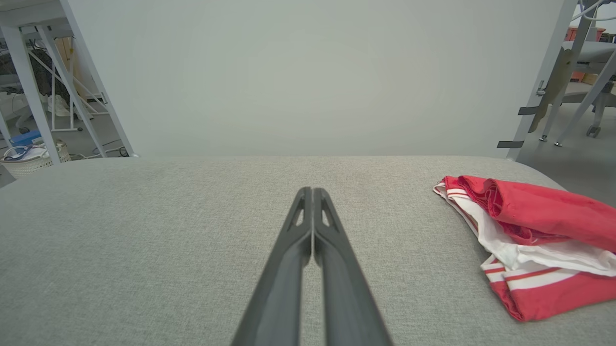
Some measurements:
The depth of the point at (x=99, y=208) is 35.1 centimeters.
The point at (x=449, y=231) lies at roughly 28.2 centimeters from the camera.
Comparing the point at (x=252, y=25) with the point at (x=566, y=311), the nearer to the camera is the point at (x=566, y=311).
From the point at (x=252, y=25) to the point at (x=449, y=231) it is 59.4 centimeters.
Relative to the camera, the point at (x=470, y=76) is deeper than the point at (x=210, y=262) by 31.7 centimeters.
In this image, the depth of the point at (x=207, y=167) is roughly 45.4 centimeters.
